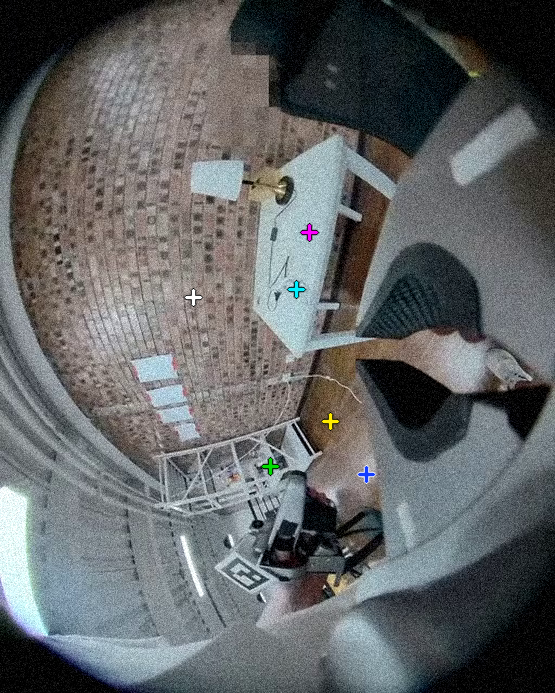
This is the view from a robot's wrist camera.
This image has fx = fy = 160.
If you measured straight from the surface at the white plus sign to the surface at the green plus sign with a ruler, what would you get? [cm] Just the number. 205.3
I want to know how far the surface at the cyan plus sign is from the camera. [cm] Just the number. 59.2
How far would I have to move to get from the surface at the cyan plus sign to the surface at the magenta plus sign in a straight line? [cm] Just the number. 20.9
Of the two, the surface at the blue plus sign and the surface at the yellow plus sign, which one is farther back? surface at the yellow plus sign
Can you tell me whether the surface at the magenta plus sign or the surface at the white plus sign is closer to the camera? surface at the magenta plus sign
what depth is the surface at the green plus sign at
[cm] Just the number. 179.2
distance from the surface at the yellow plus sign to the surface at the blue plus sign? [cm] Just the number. 67.3
